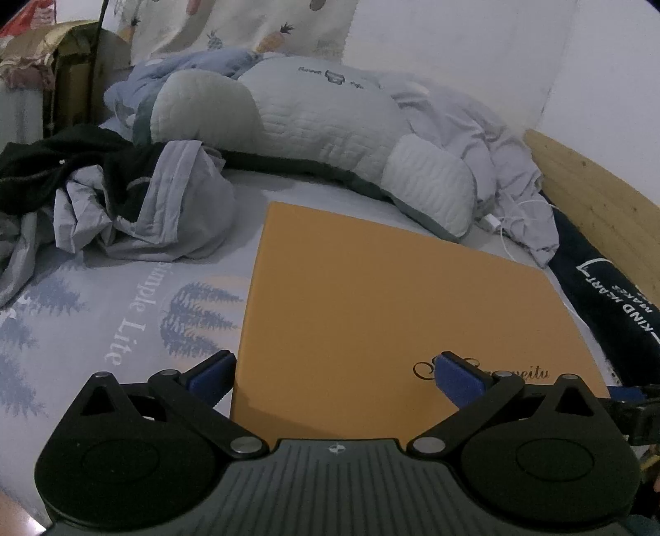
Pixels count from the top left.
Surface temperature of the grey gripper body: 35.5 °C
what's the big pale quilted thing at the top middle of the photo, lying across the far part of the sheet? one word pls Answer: Pillow
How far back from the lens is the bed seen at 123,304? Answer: 29.5 cm
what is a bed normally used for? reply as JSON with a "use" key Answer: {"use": "sleeping or resting"}
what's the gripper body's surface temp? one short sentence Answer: The gripper body's surface temperature is 35.5 °C.
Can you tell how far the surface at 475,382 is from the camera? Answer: 10.1 cm
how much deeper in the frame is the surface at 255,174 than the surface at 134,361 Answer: 40.2 cm
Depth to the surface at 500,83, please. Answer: 111.3 cm
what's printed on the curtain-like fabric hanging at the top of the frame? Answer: It has a fruit print, including pineapples.
